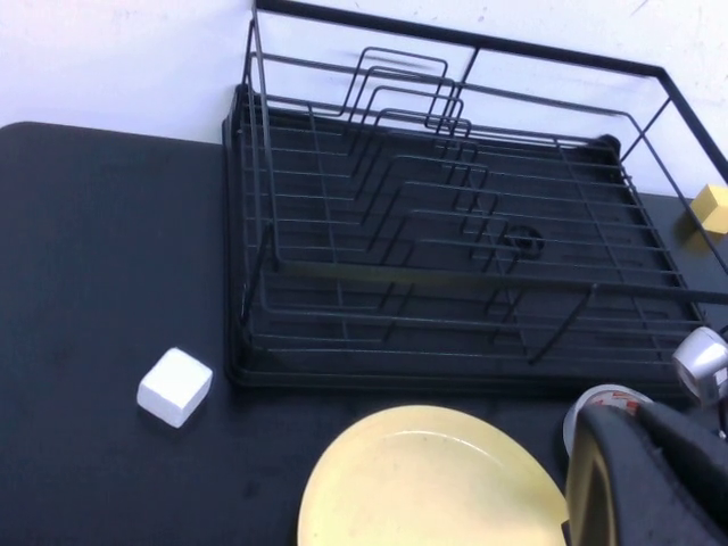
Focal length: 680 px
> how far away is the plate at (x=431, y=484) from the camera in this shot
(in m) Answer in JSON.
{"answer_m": 0.483}
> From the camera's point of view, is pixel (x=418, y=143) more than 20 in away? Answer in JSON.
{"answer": true}
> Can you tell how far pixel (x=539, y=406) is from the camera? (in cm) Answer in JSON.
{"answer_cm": 55.7}
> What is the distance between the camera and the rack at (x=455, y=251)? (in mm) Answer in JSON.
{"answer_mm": 650}
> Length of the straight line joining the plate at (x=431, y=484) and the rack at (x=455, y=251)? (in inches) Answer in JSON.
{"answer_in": 9.5}
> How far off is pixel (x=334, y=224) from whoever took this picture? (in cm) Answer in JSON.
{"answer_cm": 62.9}
